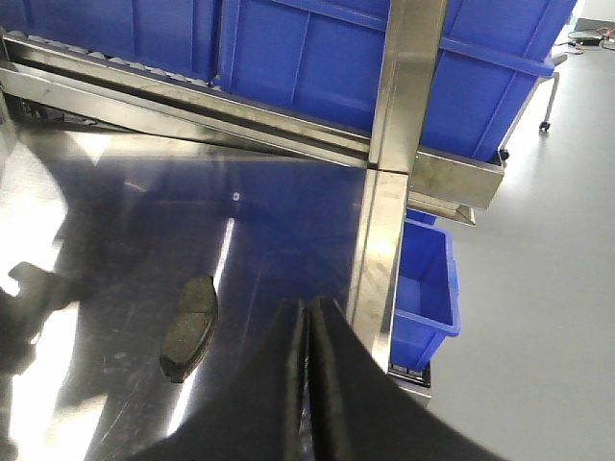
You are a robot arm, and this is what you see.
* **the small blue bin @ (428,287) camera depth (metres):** 1.499
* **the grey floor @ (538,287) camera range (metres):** 1.666
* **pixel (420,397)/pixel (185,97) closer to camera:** pixel (185,97)
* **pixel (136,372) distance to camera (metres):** 0.379
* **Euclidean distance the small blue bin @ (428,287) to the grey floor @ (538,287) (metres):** 0.455
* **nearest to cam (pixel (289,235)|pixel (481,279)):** pixel (289,235)
